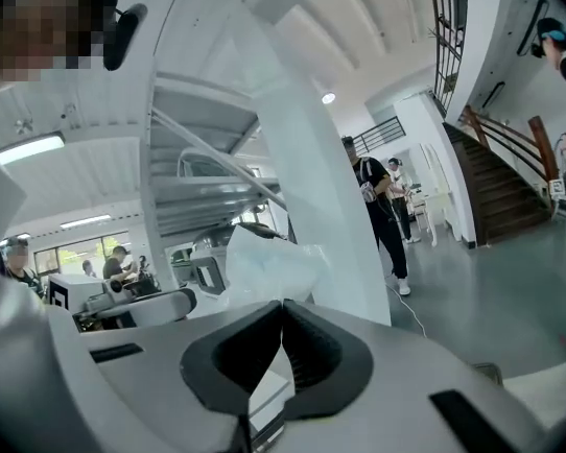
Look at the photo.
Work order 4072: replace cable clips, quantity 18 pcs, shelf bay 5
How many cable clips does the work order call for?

18 pcs

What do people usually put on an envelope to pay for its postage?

A stamp

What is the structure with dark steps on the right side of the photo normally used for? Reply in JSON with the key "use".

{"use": "walking up or down between floors"}

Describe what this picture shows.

A wide-angle view from a gripper shows a bright white indoor workspace with several people, equipment on the left and a staircase on the right.

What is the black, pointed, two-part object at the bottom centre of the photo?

Gripper jaws

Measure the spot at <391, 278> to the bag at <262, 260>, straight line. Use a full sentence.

The distance separating the spot at <391, 278> and the bag at <262, 260> is roughly 200.3 centimetres.

